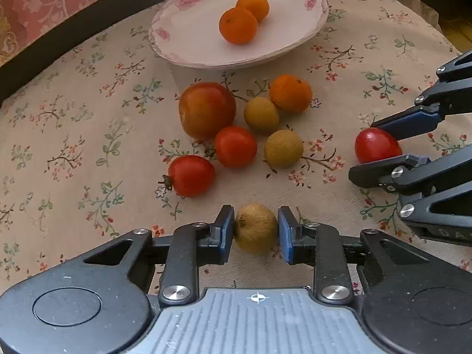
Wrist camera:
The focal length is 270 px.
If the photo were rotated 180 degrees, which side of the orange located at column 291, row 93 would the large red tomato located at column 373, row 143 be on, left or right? left
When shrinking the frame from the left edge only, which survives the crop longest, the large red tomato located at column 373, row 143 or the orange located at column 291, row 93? the large red tomato
